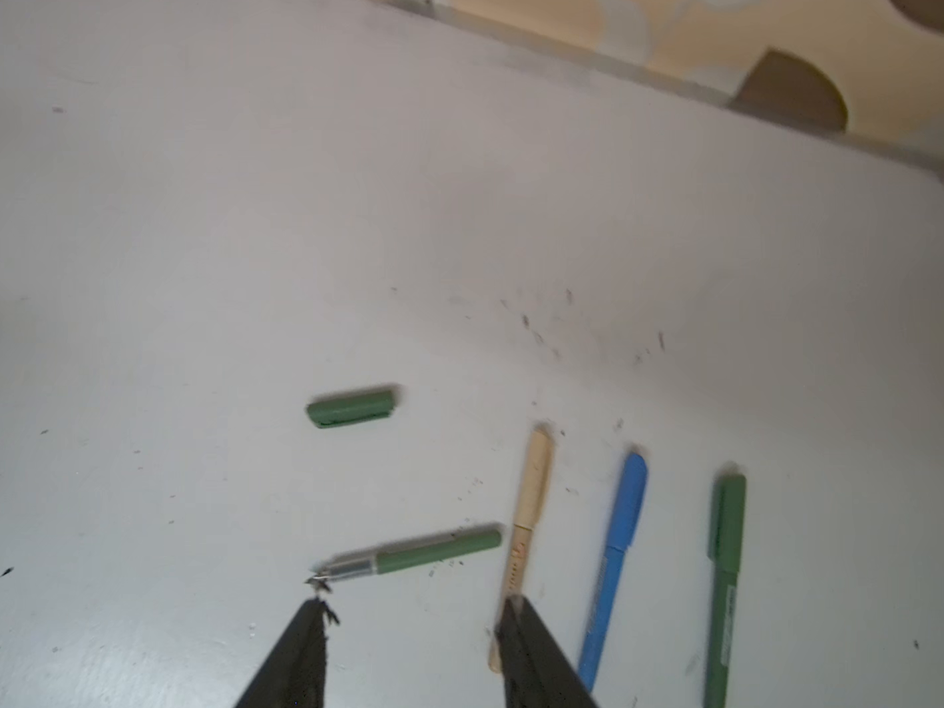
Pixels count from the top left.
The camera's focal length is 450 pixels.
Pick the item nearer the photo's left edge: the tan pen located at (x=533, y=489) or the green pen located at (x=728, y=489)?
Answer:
the tan pen
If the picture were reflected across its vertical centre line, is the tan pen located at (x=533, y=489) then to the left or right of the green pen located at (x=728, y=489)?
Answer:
right
